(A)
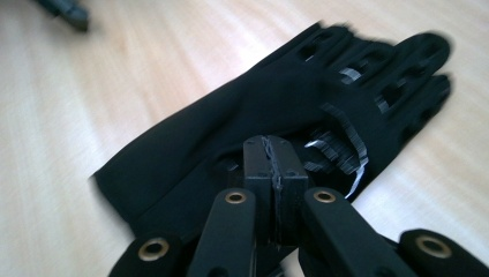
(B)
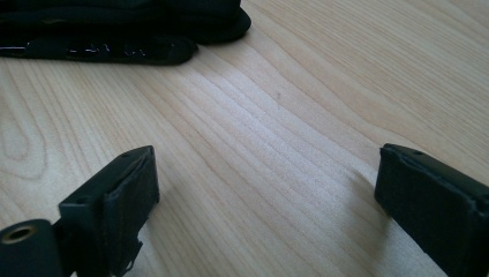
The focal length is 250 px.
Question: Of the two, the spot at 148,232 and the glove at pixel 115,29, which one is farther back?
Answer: glove at pixel 115,29

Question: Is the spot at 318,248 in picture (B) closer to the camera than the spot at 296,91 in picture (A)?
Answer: Yes

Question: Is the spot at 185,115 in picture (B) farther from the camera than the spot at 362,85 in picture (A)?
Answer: No

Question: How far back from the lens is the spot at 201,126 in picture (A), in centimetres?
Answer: 13.8

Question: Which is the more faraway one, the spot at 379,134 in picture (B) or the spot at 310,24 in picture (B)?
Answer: spot at 310,24 in picture (B)

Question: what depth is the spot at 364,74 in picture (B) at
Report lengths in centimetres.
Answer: 13.1

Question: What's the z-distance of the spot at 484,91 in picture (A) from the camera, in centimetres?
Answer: 15.8

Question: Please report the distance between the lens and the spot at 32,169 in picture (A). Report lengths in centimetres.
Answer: 14.8

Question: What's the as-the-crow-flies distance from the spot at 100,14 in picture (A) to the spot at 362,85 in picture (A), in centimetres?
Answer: 21.7

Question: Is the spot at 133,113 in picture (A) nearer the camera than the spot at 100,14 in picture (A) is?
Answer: Yes

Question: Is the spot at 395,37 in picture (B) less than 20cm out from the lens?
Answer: Yes

